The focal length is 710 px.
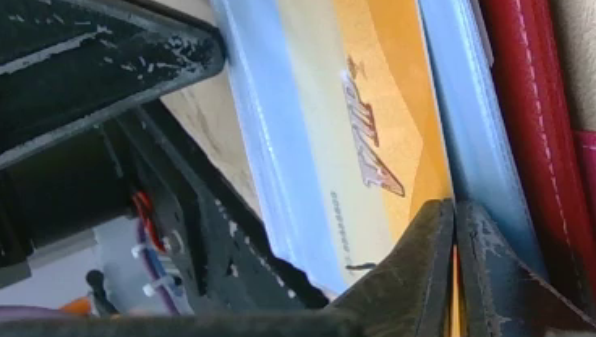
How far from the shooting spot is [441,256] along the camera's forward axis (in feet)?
0.351

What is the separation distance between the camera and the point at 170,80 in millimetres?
225

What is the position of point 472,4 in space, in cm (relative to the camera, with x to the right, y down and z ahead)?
(2.9, -2.8, 11.6)

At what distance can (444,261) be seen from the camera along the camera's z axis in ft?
0.348

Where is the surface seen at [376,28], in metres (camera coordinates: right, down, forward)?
(0.016, -0.029, 0.146)

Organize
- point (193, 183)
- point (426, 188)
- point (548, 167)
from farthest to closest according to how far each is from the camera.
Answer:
1. point (193, 183)
2. point (426, 188)
3. point (548, 167)

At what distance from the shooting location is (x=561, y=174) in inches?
4.52

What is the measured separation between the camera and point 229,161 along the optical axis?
12.34 inches

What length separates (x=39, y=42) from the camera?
215 mm

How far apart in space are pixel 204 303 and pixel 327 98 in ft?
0.882

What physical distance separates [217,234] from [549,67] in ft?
0.857

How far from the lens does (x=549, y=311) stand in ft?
0.270

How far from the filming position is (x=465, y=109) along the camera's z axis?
0.423 feet

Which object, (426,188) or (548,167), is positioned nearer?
(548,167)

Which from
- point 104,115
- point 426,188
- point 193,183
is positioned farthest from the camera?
point 193,183

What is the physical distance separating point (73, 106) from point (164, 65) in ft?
0.091

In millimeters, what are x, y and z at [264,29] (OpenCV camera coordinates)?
(-9, -38, 195)

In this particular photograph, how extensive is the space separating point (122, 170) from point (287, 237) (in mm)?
219

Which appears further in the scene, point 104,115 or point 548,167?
point 104,115

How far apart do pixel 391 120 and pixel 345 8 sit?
0.026 m

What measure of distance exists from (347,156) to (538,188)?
64 mm

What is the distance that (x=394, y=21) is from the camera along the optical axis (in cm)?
13.9

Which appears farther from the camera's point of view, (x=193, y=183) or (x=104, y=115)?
(x=193, y=183)
